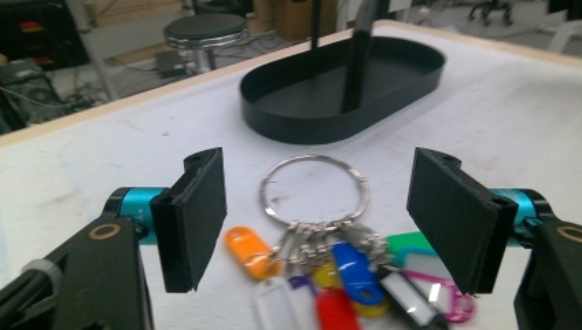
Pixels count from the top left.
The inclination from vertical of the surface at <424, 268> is 83 deg.
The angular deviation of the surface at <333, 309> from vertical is 87 deg.
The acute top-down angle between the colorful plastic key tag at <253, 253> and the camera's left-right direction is 52 deg.
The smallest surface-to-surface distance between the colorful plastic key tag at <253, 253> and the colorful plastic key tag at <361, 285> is 0.032 m.
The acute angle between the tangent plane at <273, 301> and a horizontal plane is 12 deg.
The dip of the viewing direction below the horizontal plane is 39 deg.
